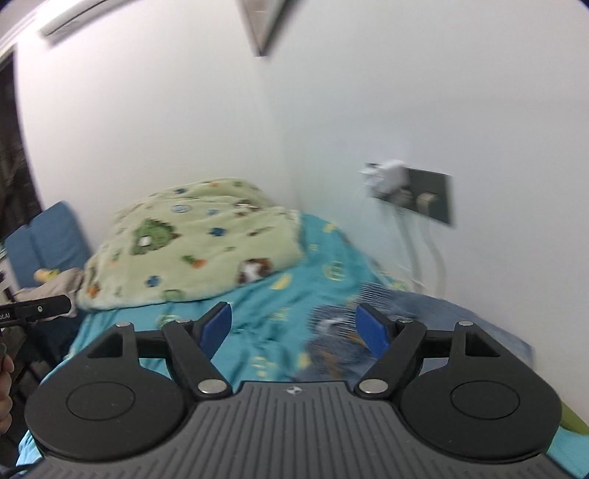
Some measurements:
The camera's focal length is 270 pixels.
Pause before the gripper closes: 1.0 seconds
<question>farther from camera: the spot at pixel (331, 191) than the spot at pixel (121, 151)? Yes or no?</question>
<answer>no</answer>
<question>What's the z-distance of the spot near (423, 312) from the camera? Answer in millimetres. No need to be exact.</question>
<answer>374 mm</answer>
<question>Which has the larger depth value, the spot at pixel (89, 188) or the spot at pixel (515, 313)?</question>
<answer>the spot at pixel (89, 188)</answer>
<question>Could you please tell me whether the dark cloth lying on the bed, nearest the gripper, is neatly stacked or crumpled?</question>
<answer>Crumpled</answer>
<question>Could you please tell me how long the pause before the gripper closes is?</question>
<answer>The pause before the gripper closes is 1.0 seconds.</answer>
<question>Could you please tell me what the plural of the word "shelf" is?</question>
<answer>The plural of "shelf" is "shelves".</answer>
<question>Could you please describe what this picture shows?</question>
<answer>A black two-fingered gripper faces a bed with a patterned blanket and some dark cloth on it, beside a white wall with plugs in a socket.</answer>
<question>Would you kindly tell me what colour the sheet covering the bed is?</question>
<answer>Teal blue</answer>
